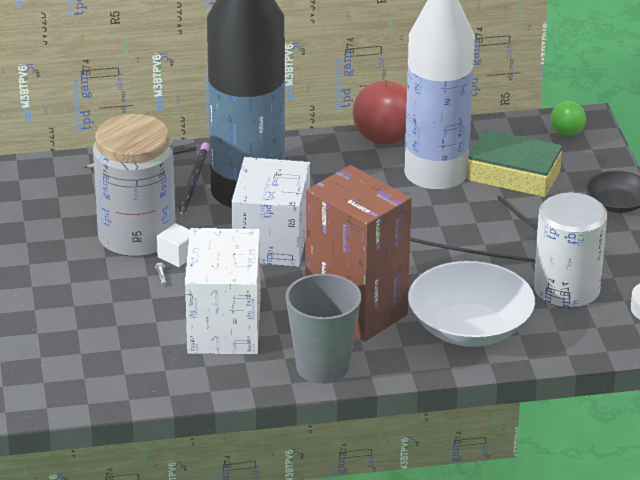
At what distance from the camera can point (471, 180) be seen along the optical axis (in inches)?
113.84

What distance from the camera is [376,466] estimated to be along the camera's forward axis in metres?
3.781

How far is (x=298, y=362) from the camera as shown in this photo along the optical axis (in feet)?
8.464

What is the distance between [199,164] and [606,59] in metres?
2.042

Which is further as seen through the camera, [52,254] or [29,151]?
[29,151]

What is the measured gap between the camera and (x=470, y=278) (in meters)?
2.695

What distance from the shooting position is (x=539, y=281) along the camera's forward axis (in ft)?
8.828

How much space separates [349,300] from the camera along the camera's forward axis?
101.39 inches

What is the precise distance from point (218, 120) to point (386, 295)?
31.4 cm

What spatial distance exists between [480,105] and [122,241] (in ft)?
2.733

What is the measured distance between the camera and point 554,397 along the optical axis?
2.606 m

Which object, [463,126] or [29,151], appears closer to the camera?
[463,126]

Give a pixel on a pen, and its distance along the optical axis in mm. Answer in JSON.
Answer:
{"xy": [193, 177], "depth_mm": 2881}

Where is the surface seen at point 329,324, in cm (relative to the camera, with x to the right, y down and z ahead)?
(1.0, 8.8, 252.2)

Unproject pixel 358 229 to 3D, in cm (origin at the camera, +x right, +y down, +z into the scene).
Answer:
(4.1, -1.1, 256.2)

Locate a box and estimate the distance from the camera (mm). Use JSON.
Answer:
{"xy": [273, 207], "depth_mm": 2708}

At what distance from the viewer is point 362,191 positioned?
259.6cm

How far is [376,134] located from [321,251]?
338 millimetres

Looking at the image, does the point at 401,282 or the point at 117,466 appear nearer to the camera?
the point at 401,282
